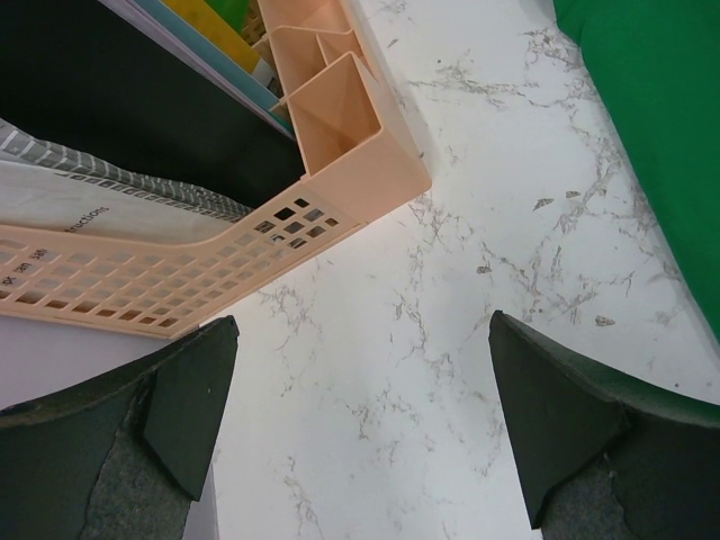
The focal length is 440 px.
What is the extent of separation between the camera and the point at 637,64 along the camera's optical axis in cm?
29.3

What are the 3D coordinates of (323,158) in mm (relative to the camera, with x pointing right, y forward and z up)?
(-34, 348, 90)

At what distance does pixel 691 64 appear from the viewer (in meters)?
0.277

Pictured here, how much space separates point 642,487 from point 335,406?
0.303m

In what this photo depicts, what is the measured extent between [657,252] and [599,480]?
23.9 cm

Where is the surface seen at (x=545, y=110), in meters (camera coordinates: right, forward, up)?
(0.134, 0.329, 0.121)

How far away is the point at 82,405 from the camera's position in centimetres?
7.5

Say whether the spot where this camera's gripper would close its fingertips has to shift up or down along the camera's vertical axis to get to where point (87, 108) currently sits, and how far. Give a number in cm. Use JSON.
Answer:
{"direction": "up", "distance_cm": 10.9}

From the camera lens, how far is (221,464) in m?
0.395

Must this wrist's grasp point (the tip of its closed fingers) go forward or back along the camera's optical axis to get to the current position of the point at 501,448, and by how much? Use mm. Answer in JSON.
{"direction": "forward", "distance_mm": 136}

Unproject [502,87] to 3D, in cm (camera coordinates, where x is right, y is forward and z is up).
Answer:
(10.9, 35.3, 14.9)

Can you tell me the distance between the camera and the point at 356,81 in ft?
1.129

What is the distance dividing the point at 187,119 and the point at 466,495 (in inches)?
11.92

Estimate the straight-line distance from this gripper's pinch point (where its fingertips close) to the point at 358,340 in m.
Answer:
0.213

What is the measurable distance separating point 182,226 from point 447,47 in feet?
0.899

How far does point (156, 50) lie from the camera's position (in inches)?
9.17

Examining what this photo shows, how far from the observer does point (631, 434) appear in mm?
70

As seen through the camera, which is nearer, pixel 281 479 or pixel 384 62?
pixel 281 479

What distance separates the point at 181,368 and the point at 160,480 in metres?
0.025

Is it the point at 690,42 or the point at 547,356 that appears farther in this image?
the point at 690,42

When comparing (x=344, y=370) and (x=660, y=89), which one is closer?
(x=660, y=89)

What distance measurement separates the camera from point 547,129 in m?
0.325

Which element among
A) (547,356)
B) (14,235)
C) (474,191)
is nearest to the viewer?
(547,356)

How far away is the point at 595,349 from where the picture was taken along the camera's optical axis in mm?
273

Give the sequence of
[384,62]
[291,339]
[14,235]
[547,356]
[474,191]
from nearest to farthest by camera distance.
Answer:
[547,356], [14,235], [474,191], [291,339], [384,62]

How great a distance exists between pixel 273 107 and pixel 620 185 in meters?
0.257

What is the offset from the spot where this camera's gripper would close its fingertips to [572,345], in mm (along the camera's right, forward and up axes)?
(133, 131, -29)
